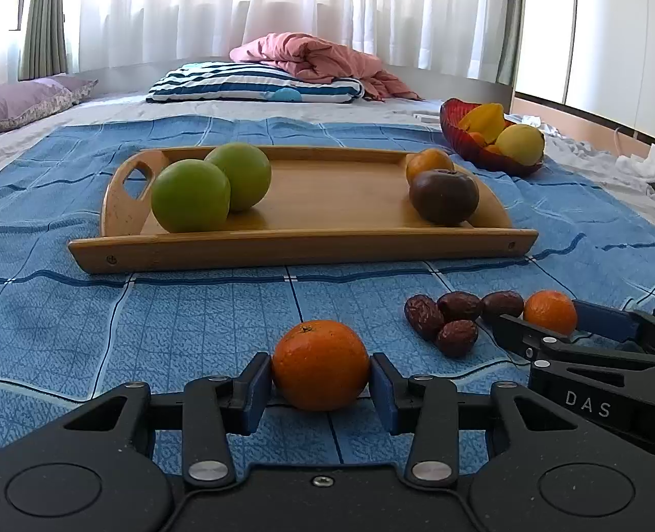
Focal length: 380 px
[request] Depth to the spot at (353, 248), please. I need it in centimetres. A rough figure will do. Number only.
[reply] 27
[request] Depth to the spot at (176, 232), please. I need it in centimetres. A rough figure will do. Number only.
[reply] 25
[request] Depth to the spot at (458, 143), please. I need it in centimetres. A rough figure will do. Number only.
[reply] 61
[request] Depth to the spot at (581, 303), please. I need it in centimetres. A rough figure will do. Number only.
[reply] 21
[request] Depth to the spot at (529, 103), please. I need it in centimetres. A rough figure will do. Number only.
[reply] 152
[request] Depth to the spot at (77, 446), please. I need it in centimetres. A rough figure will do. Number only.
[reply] 6
